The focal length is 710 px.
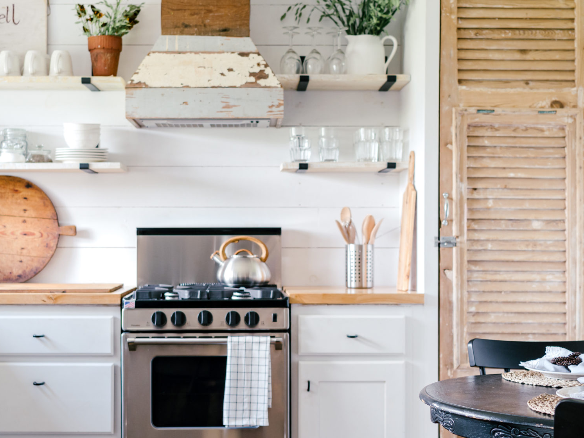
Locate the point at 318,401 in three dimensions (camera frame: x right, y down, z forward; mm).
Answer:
(98, 693, 2687)

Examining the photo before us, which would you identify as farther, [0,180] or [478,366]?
[0,180]

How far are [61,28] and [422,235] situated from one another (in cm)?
188

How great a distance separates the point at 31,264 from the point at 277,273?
1117mm

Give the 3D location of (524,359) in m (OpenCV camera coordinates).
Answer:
(0.68, 0.41, 2.11)

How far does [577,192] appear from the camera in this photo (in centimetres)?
279

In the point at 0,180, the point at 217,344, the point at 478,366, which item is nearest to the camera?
the point at 478,366

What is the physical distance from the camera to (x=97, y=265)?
3.22 meters

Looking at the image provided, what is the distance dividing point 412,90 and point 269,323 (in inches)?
45.7

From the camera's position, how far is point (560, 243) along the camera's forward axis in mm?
2796

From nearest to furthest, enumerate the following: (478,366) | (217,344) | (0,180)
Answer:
(478,366) < (217,344) < (0,180)

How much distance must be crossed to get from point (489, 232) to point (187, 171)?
1355 millimetres

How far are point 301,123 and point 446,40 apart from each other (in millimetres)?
777

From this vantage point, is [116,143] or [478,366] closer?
[478,366]

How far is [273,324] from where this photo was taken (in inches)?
104

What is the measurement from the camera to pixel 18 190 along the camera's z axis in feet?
10.5

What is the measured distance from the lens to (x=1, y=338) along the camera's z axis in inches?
104

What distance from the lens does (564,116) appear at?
2.79 m

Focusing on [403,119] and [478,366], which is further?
[403,119]

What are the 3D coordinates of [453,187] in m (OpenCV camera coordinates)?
(0.63, -0.12, 2.78)

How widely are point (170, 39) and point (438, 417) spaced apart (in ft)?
6.43

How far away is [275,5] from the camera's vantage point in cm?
325

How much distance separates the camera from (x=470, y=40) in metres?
2.80
